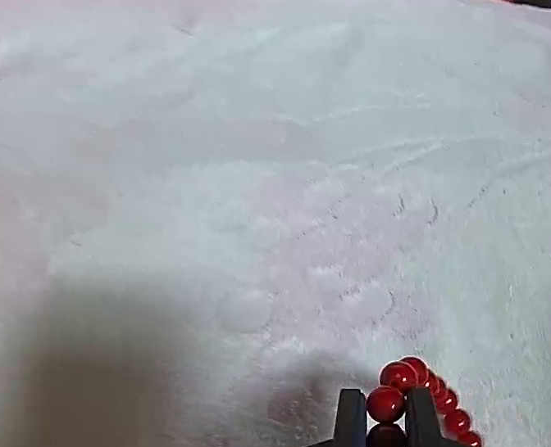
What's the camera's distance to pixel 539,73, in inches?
It's 14.6 in away.
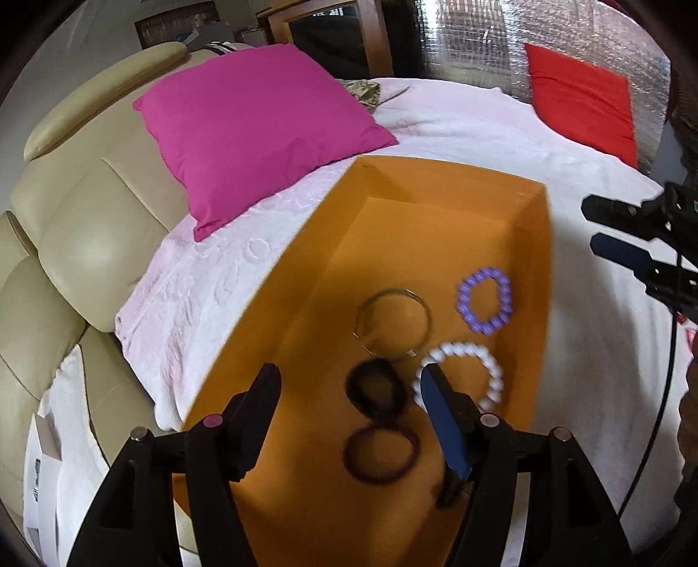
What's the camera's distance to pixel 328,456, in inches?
It's 6.7 in away.
